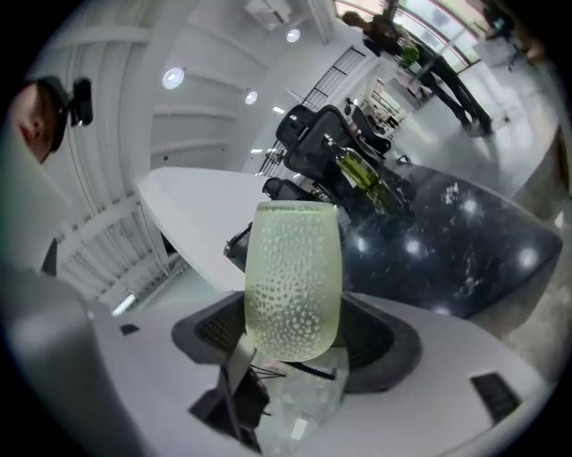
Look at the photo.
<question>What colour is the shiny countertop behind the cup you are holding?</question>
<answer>Black</answer>
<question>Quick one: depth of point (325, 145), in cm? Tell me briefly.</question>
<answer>It's 79.1 centimeters away.</answer>
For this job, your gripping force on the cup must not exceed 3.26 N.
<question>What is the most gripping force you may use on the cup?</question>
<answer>You may use at most 3.26 N of gripping force.</answer>
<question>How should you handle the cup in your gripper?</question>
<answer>Grip gently and keep it upright</answer>
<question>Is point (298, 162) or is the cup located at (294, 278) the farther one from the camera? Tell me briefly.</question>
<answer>My answer is point (298, 162).</answer>
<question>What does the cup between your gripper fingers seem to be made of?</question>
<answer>Glass or clear plastic</answer>
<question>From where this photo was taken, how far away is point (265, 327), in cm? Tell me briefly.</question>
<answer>It's about 7.4 centimeters away.</answer>
